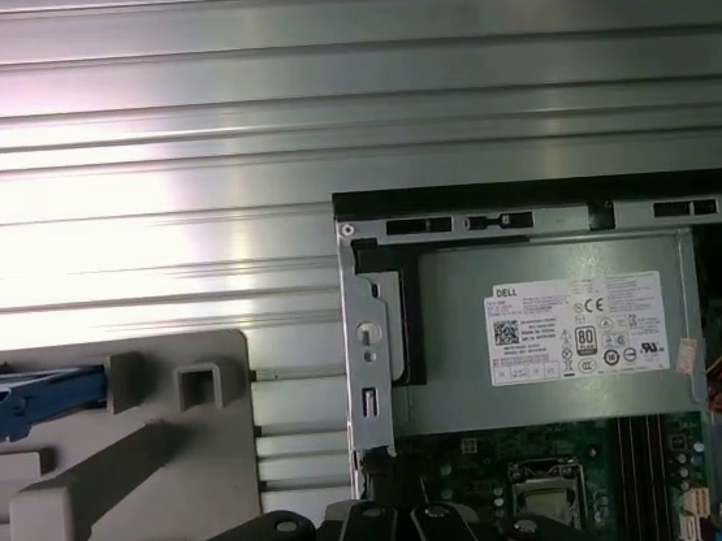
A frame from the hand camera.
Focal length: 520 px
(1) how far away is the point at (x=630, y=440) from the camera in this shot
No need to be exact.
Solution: 14 inches
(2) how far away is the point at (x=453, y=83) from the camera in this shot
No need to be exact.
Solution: 15 inches
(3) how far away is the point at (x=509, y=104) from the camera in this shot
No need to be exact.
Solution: 15 inches
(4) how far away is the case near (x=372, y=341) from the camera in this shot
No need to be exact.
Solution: 8 inches
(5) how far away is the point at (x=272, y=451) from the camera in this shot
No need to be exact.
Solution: 14 inches
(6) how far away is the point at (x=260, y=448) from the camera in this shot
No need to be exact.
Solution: 14 inches
